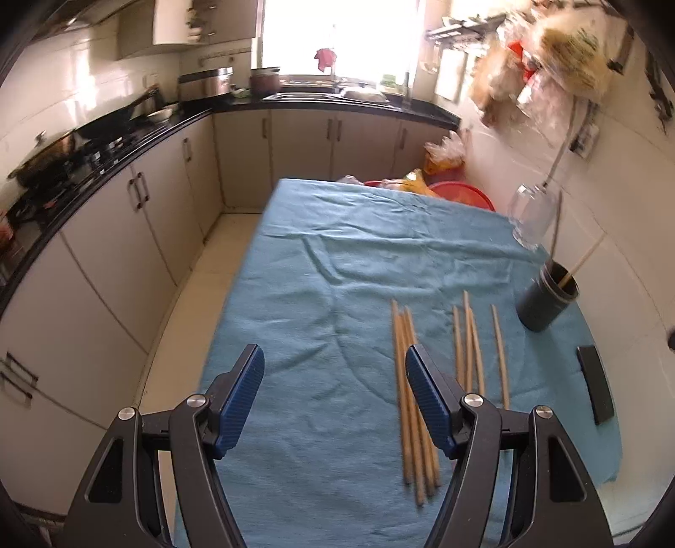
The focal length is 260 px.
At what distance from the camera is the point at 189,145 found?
3.302 ft

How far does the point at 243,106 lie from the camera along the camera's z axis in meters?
1.140

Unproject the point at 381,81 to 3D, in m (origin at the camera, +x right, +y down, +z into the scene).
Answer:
(0.331, -1.432, 1.437)

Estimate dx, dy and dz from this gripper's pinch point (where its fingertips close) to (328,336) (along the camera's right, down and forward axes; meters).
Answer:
(-0.007, 0.032, 0.180)

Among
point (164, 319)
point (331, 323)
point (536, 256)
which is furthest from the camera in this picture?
point (164, 319)

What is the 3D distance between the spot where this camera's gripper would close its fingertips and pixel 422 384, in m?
0.053

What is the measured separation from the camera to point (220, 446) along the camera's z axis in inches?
2.39

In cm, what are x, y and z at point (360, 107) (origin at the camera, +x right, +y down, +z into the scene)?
(13.4, -93.4, 116.1)

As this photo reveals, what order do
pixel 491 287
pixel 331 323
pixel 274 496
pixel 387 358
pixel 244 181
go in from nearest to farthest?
1. pixel 274 496
2. pixel 387 358
3. pixel 331 323
4. pixel 491 287
5. pixel 244 181

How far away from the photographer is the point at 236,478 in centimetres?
18.4

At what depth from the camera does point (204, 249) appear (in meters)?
1.418

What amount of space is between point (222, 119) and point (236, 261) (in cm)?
84.5

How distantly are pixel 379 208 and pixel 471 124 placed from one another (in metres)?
1.037

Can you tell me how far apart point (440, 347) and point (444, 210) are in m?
0.378

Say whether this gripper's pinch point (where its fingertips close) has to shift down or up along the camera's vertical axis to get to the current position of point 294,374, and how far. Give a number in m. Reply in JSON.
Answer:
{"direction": "down", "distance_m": 0.068}

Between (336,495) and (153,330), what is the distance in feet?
3.578

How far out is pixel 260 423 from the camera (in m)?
0.228

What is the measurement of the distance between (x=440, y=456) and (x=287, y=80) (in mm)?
2154

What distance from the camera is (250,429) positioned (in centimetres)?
22.2

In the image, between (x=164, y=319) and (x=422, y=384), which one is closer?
(x=422, y=384)

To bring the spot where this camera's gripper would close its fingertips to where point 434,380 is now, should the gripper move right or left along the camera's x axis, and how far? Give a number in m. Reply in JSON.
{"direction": "right", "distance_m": 0.036}

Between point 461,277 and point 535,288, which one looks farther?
point 461,277

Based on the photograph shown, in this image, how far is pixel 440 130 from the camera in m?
1.209

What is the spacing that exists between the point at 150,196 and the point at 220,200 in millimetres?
783

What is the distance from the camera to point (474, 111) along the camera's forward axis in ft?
3.185

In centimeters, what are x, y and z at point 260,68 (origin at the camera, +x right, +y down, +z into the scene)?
(-48.3, -138.9, 121.4)
